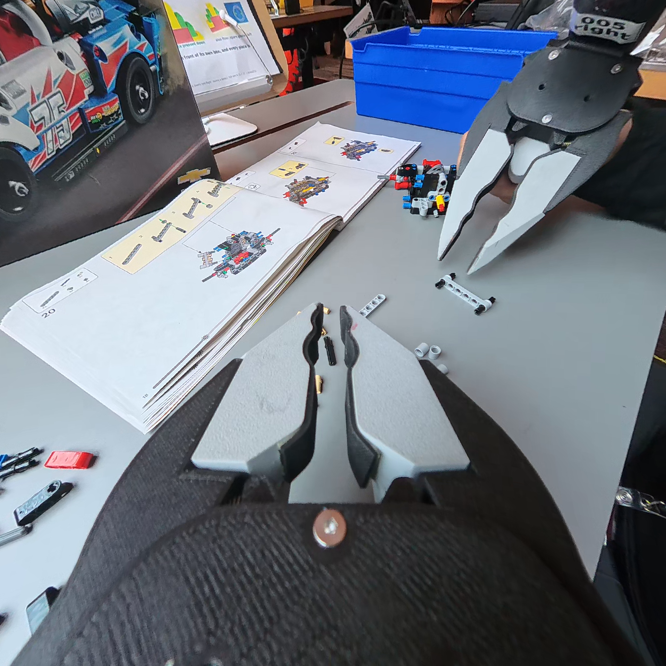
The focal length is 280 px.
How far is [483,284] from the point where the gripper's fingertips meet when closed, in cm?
17.0

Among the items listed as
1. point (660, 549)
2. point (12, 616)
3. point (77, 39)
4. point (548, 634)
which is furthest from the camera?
point (77, 39)

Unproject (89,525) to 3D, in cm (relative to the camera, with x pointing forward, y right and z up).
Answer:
(14.8, -12.9, -10.2)

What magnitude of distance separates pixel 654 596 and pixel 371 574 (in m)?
0.278

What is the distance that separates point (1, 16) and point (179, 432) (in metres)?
0.365

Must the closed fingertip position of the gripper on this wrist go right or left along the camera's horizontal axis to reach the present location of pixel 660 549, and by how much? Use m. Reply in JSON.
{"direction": "right", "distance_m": 0.222}

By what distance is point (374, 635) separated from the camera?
0.128 ft

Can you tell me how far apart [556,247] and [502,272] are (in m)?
0.076

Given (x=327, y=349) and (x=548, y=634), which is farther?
(x=327, y=349)

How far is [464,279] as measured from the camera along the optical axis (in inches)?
10.05

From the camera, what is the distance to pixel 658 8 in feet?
0.455

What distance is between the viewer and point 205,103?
38.9cm

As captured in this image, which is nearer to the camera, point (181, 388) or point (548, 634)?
point (548, 634)

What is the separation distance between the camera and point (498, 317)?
22.7 cm

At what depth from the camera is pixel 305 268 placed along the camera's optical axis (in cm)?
27.3

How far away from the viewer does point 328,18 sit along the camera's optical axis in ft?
5.432

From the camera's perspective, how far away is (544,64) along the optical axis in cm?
19.9

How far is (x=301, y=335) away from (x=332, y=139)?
482 millimetres

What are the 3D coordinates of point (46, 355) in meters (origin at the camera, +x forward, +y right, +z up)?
(0.216, -0.221, -0.017)

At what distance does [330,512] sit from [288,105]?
773 millimetres

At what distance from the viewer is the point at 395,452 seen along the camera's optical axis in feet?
0.217

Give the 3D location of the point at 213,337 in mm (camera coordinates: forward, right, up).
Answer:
(212, -91, -4)

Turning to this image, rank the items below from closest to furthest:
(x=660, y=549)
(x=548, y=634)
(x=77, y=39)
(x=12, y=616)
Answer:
(x=548, y=634)
(x=12, y=616)
(x=660, y=549)
(x=77, y=39)

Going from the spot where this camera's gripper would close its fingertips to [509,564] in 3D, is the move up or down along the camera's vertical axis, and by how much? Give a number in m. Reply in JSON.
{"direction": "down", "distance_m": 0.053}

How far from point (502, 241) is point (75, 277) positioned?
1.270 feet

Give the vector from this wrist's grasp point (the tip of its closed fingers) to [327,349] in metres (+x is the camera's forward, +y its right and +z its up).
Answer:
(0.055, -0.004, -0.027)

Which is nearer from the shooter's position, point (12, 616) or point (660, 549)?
point (12, 616)
